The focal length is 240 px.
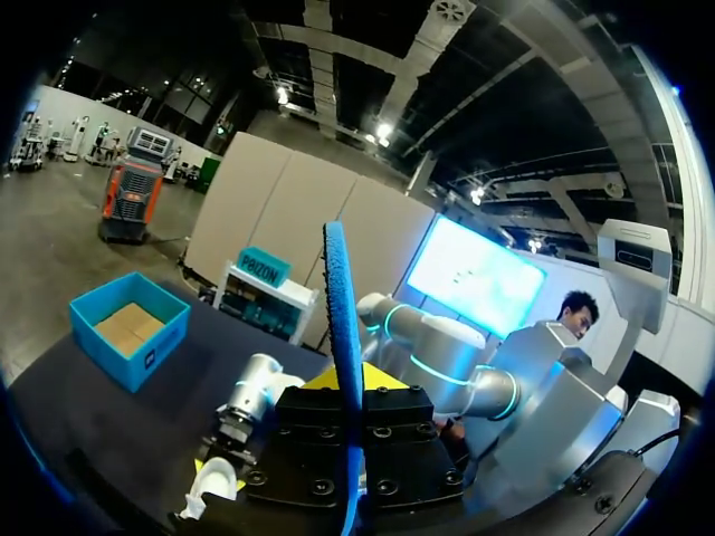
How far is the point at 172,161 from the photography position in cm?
483.3

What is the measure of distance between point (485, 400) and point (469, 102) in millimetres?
4681

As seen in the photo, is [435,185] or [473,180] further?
[435,185]

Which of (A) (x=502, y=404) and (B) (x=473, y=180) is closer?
(A) (x=502, y=404)

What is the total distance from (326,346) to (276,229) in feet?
4.26

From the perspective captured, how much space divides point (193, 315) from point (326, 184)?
1742 mm

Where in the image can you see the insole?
[337,324]

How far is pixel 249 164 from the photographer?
86.13 inches

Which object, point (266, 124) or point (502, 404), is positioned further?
point (266, 124)

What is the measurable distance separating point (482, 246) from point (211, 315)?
1.88 metres

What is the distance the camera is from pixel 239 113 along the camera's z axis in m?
5.77

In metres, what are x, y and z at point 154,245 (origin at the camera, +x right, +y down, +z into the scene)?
(-2.930, -0.414, 2.501)

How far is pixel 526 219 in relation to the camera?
510.1 centimetres

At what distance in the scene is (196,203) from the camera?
4.90 metres

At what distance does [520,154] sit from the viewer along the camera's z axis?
3.46 m

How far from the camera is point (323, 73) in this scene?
154.34 inches

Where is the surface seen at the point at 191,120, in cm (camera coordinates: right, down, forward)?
(-500.3, -468.1, 472.8)

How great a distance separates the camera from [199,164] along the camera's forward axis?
5433 mm
